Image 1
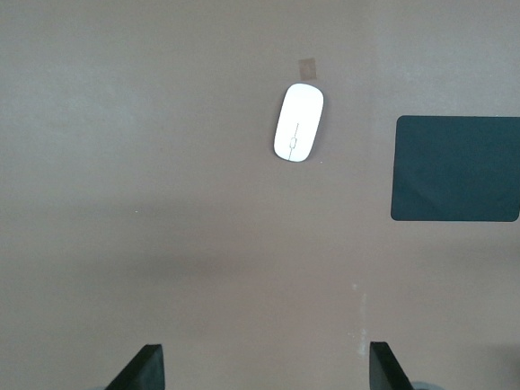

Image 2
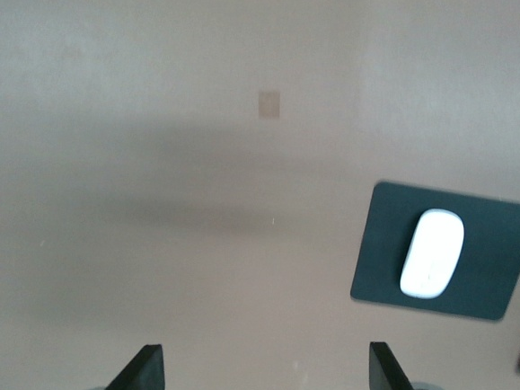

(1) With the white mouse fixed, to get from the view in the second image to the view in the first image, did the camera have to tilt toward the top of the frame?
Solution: No
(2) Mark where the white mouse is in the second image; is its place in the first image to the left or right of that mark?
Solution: Left
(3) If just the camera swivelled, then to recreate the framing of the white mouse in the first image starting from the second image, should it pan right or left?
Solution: Right
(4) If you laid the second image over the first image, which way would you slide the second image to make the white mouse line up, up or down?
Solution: Up
